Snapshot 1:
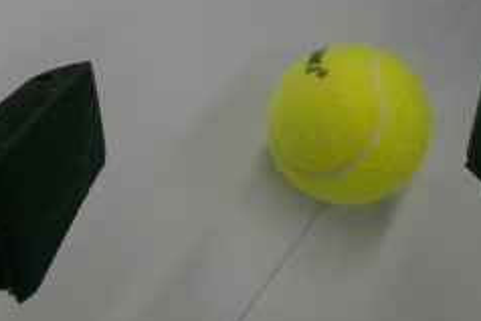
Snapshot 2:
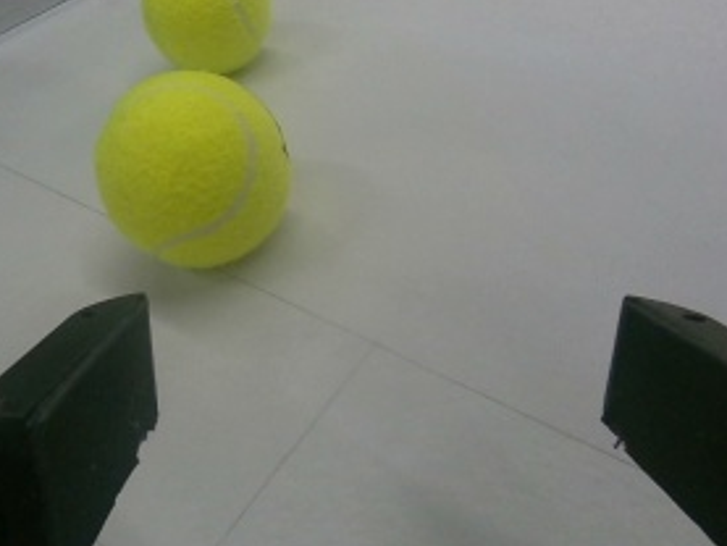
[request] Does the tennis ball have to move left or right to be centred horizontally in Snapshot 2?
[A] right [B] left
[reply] [A]
